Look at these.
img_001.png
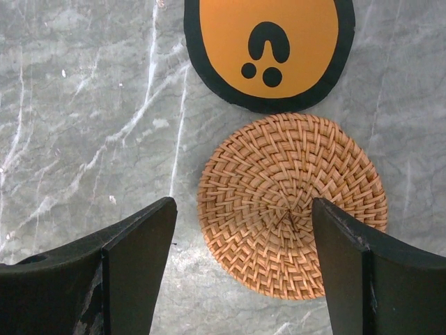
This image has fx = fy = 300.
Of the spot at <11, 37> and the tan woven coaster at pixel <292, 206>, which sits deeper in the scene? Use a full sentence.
Measured from the camera, the farther of the spot at <11, 37> and the tan woven coaster at pixel <292, 206> is the spot at <11, 37>.
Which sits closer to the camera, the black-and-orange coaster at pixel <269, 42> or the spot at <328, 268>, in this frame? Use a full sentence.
Comparing the black-and-orange coaster at pixel <269, 42> and the spot at <328, 268>, the smaller distance from the camera belongs to the spot at <328, 268>.
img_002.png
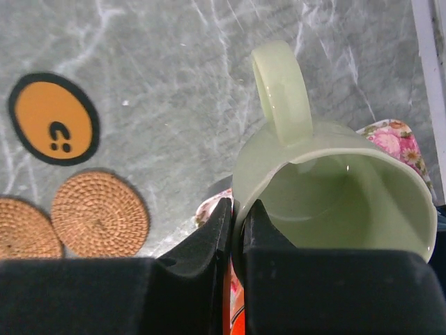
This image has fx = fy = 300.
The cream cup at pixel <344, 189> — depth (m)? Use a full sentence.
The cream cup at pixel <344, 189> appears at a camera distance of 0.180 m.
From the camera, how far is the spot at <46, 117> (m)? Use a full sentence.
The spot at <46, 117> lies at roughly 0.301 m from the camera.
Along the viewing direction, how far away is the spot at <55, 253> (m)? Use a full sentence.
From the viewpoint of this photo, the spot at <55, 253> is 0.334 m away.
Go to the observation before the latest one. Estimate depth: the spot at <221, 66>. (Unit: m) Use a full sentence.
From the lens, the spot at <221, 66> is about 0.155 m away.
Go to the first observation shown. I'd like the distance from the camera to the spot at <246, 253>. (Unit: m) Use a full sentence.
In camera coordinates, the spot at <246, 253> has a depth of 0.164 m.
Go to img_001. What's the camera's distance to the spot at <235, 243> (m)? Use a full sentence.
The spot at <235, 243> lies at roughly 0.164 m from the camera.
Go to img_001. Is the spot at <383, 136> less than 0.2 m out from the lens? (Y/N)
Y
